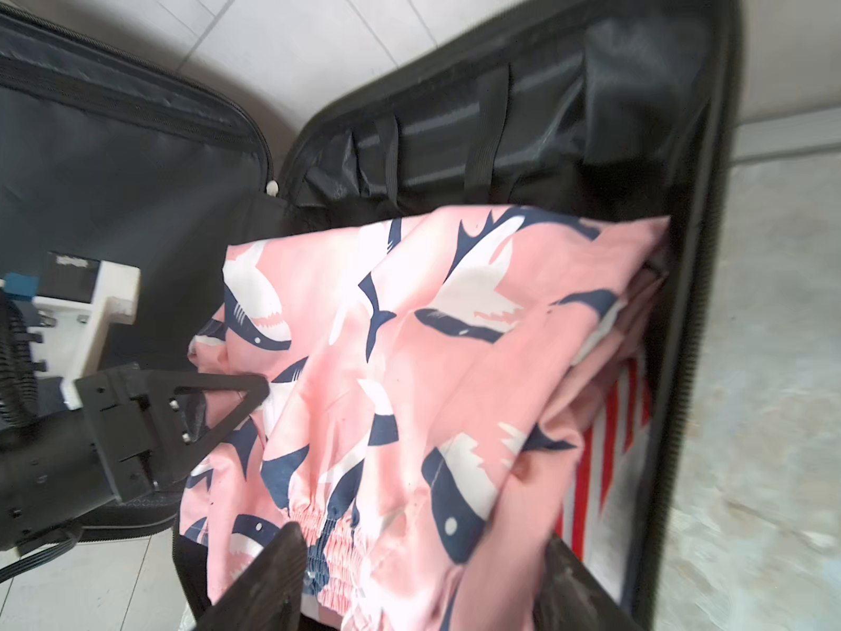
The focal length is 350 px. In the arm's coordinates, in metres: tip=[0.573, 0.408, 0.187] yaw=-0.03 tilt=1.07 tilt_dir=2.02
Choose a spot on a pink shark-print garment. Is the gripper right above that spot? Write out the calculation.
Pink shark-print garment: at (440, 355)
Going straight down, the gripper lands at: (577, 521)
Error right in the image ~ -0.005 m
Error up in the image ~ 0.059 m
Image right, in the arm's axes = (cos(yaw), sin(yaw)) = (cos(-0.03), sin(-0.03)) = (1.000, -0.030)
Image up, in the arm's axes = (-sin(yaw), cos(yaw)) = (0.030, 1.000)
Move = error right * image right + error up * image up = -0.005 * (1.000, -0.030) + 0.059 * (0.030, 1.000) = (-0.003, 0.059) m
Target = tip + move = (0.573, 0.408) + (-0.003, 0.059) = (0.570, 0.467) m
Distance to move = sqrt((-0.003)**2 + 0.059**2) = 0.059 m
Lined up (within 0.02 m)? 0.059 >= 0.02, so no
